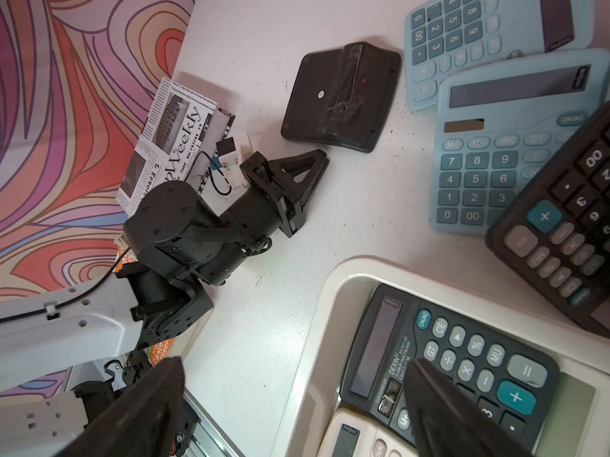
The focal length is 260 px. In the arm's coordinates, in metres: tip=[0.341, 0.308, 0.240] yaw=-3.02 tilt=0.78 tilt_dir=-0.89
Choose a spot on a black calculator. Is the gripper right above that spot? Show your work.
Black calculator: pixel (569, 232)
Going straight down, the gripper lands at: (382, 315)
Gap right in the image ≈ 0.136 m
Gap up in the image ≈ 0.064 m
Image right, in the arm's axes = (cos(yaw), sin(yaw)) = (cos(-3.02), sin(-3.02)) = (-0.993, -0.121)
Image up, in the arm's axes = (-sin(yaw), cos(yaw)) = (0.121, -0.993)
Move = gap right * image right + gap up * image up = 0.136 * (-0.993, -0.121) + 0.064 * (0.121, -0.993) = (-0.127, -0.080) m
Target = tip + move = (0.341, 0.308) + (-0.127, -0.080) = (0.214, 0.228) m
Length of the move = sqrt((-0.127)^2 + (-0.080)^2) = 0.150 m
Lined up (within 0.02 m)? 0.150 >= 0.02, so no
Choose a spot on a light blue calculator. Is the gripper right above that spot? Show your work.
Light blue calculator: pixel (513, 107)
Going straight down, the gripper lands at: (382, 315)
Gap right in the image ≈ 0.123 m
Gap up in the image ≈ 0.180 m
Image right, in the arm's axes = (cos(yaw), sin(yaw)) = (cos(-3.02), sin(-3.02)) = (-0.993, -0.121)
Image up, in the arm's axes = (-sin(yaw), cos(yaw)) = (0.121, -0.993)
Move = gap right * image right + gap up * image up = 0.123 * (-0.993, -0.121) + 0.180 * (0.121, -0.993) = (-0.100, -0.194) m
Target = tip + move = (0.341, 0.308) + (-0.100, -0.194) = (0.241, 0.114) m
Length of the move = sqrt((-0.100)^2 + (-0.194)^2) = 0.218 m
Lined up (within 0.02 m)? 0.218 >= 0.02, so no
